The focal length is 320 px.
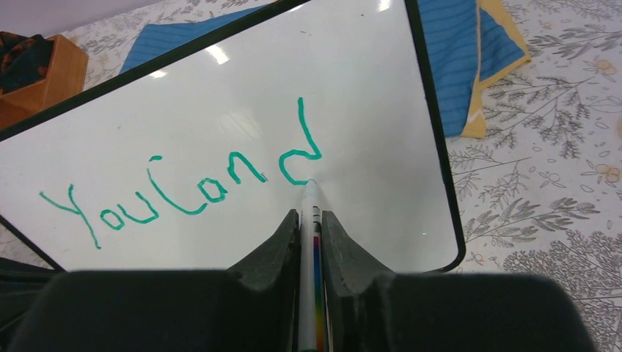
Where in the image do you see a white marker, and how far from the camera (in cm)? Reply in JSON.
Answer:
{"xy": [310, 242], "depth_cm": 12.3}

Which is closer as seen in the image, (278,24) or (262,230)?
(278,24)

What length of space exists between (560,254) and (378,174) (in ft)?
0.60

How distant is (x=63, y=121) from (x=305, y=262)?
170 mm

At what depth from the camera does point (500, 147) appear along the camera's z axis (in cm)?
29.6

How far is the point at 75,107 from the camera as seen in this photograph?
0.582 feet

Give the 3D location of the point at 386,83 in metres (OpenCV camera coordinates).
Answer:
(0.038, -0.050, 0.165)

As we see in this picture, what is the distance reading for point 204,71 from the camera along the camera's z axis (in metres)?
0.17

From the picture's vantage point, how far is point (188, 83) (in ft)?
0.55

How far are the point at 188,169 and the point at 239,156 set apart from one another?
0.04 meters

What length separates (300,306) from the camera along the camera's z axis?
98mm

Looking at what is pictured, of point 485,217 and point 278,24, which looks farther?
point 485,217

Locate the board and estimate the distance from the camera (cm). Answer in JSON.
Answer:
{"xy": [367, 88], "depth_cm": 16.7}

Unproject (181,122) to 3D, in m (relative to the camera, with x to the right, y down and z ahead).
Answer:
(-0.075, -0.033, 0.180)

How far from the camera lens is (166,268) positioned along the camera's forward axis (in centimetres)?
24.1

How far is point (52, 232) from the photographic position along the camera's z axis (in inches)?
8.91

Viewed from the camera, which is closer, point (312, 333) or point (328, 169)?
point (312, 333)

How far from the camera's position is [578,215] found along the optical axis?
260 mm

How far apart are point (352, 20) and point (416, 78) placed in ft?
0.14
